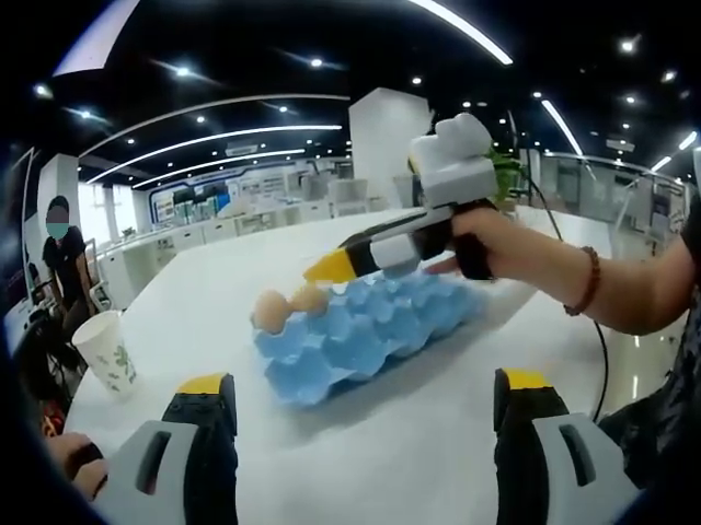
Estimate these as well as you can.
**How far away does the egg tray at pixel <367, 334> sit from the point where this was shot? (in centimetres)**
Looks like 19.6 cm.

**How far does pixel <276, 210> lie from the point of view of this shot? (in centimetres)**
Pixel <276, 210> sits about 275.6 cm away.

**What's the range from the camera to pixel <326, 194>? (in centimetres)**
I'd say 341.9 cm.

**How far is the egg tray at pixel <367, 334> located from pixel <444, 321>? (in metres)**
About 0.077 m apart.

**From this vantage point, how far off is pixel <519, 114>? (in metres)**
It's 3.195 m away.

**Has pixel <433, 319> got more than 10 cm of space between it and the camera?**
yes

